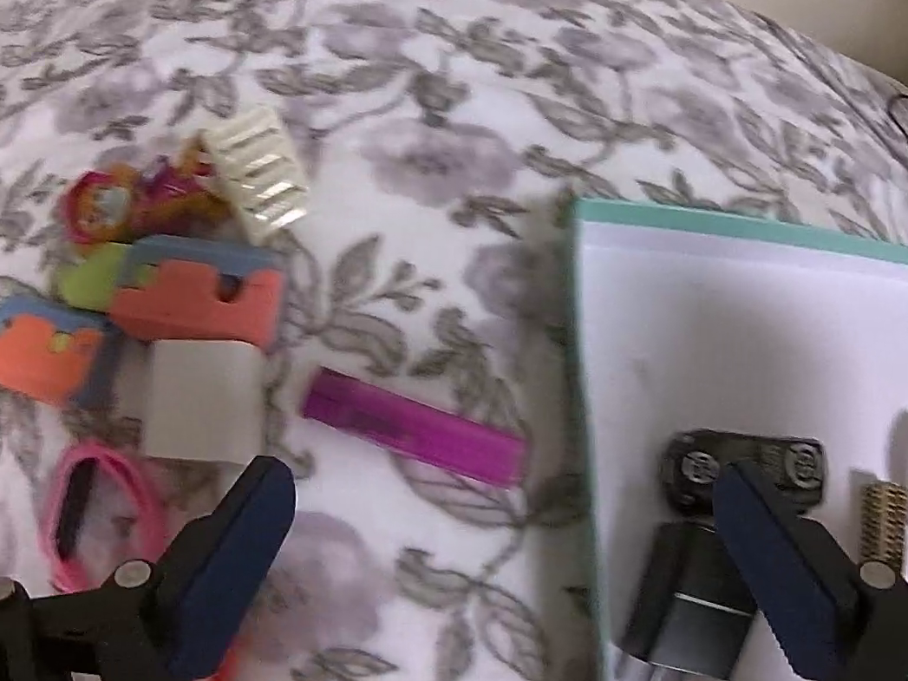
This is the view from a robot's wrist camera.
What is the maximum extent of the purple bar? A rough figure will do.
roughly 8 centimetres
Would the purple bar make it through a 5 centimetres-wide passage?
yes
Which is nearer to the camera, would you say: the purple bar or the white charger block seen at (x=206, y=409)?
the white charger block
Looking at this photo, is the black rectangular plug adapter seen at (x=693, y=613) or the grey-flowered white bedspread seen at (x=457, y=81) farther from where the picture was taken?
the grey-flowered white bedspread
